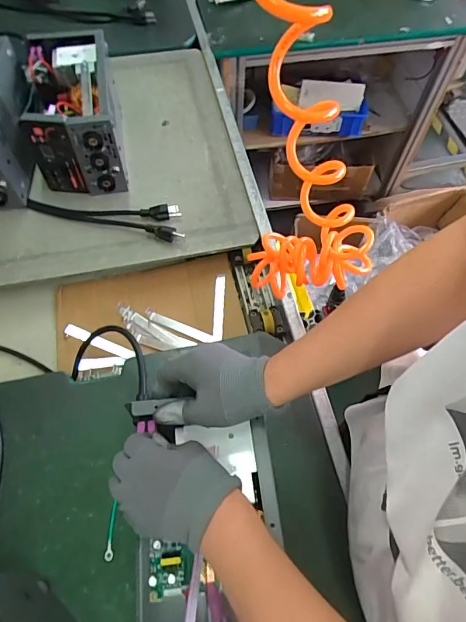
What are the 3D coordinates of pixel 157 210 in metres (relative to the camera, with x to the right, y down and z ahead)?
(-0.133, -0.176, 0.743)

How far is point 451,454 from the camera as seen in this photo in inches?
10.96

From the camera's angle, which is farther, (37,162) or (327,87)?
(327,87)

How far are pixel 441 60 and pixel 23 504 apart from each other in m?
1.455

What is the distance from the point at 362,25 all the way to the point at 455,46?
0.901ft

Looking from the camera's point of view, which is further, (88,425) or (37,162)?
(37,162)

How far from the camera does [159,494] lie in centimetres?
33.6

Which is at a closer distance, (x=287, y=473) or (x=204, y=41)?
(x=287, y=473)

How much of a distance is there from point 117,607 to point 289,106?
543 mm

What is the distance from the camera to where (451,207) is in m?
1.528

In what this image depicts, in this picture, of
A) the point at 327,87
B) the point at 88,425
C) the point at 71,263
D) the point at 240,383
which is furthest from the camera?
the point at 327,87

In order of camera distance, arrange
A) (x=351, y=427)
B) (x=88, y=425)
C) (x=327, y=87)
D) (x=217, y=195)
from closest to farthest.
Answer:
(x=351, y=427) → (x=88, y=425) → (x=217, y=195) → (x=327, y=87)

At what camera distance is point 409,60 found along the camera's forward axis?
1361mm

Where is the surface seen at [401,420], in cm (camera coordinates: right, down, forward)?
(12.4, 8.1, 31.1)

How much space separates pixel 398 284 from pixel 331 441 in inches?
11.85

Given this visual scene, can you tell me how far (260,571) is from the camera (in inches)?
11.79

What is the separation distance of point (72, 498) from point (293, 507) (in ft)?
0.903

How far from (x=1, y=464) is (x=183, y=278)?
409 millimetres

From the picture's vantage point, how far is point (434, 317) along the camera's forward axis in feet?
1.131

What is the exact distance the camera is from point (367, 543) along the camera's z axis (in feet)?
1.183

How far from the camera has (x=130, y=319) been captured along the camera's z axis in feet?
2.393

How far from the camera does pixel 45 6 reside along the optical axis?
3.382ft

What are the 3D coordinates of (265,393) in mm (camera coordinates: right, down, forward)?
(30, 76, 390)
